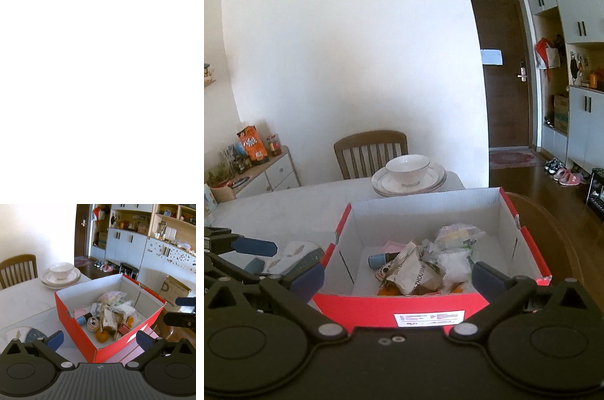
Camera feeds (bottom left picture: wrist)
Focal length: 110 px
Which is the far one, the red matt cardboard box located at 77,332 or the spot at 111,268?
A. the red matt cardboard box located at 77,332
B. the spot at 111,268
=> B. the spot at 111,268
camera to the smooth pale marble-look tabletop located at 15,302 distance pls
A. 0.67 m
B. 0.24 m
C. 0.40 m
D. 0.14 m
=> C. 0.40 m
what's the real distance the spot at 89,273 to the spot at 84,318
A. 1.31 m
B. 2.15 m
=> B. 2.15 m
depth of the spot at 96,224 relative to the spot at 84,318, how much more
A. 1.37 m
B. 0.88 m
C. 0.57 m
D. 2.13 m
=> D. 2.13 m
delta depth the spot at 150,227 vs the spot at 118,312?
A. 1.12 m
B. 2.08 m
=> A. 1.12 m
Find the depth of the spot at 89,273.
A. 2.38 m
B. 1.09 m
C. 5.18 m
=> A. 2.38 m
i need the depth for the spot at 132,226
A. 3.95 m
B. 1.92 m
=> B. 1.92 m
